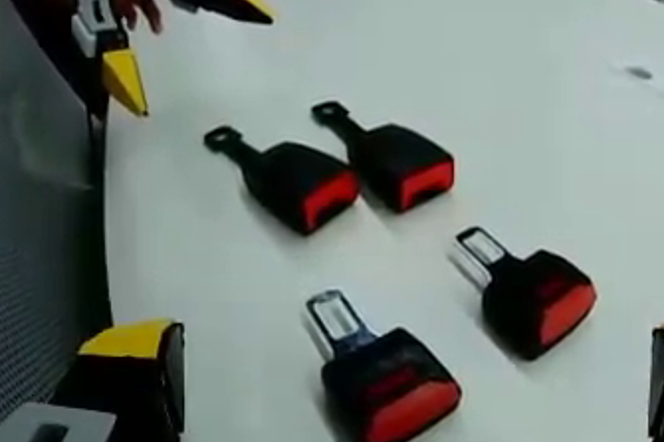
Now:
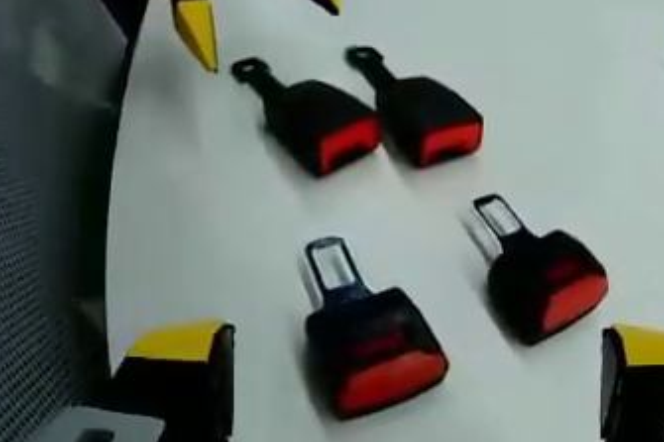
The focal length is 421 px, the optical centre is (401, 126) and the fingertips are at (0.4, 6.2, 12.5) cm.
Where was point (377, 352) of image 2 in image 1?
[393, 389]
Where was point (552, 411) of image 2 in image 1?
[564, 418]
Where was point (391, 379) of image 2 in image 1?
[410, 412]
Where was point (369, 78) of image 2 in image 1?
[338, 133]
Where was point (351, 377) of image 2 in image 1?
[373, 416]
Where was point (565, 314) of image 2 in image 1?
[560, 327]
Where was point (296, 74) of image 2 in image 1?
[268, 138]
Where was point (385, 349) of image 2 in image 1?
[399, 386]
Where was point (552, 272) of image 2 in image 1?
[541, 290]
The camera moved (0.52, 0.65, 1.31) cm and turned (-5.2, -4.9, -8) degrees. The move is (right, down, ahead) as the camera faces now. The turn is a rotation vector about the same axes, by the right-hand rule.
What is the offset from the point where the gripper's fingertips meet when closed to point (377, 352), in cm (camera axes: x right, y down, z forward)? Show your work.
In image 1: (393, 389)
Lens distortion: too large to triangulate
Depth ~ 14.8 cm
Right of the camera ~ -1.0 cm
Down from the camera ~ 8.9 cm
From the fingertips = (right, down, depth) - fingertips = (-1.0, 8.9, 14.8) - (0.4, 6.2, 12.5) = (-1.4, 2.7, 2.3) cm
Between the fingers? no
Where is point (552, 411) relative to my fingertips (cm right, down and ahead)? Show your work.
In image 1: (564, 418)
Lens distortion: too large to triangulate
Depth ~ 15.5 cm
Right of the camera ~ 7.0 cm
Down from the camera ~ 13.3 cm
From the fingertips = (right, down, depth) - fingertips = (7.0, 13.3, 15.5) - (0.4, 6.2, 12.5) = (6.6, 7.1, 3.0) cm
Between the fingers? no
